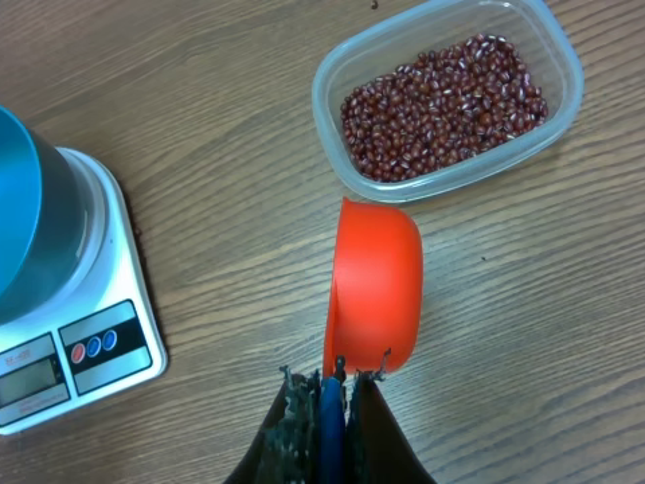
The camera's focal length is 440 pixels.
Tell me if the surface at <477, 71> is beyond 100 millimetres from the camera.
Yep
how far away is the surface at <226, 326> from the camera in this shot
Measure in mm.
343 millimetres or so.
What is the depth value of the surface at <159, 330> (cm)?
Looks like 35.5 centimetres.
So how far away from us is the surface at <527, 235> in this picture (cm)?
The camera is 30.5 centimetres from the surface at <527, 235>.
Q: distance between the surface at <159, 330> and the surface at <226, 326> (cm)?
Roughly 5.7 centimetres.
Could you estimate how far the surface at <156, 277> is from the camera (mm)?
Close to 365 millimetres.
